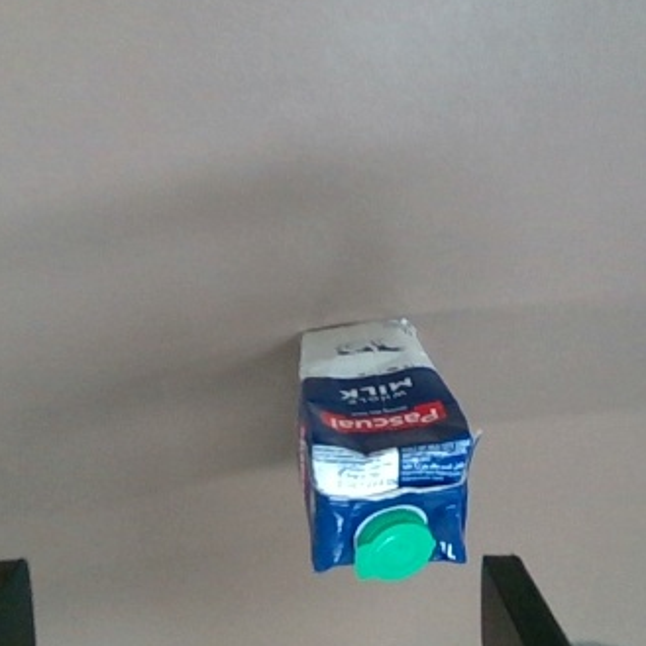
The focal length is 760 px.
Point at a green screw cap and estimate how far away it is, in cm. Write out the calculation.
Position in the image: (395, 542)
Endpoints: (356, 543), (434, 543)
Span in the image = 434 − 356 = 78 px
Physical span ≈ 3.4 cm
Distance from the camera = focal length × physical span ÷ span in the image = 760 × 3.4 ÷ 78 = 33.1 cm
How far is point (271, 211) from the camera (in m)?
0.492
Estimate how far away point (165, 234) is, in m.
0.499
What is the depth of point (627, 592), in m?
0.552
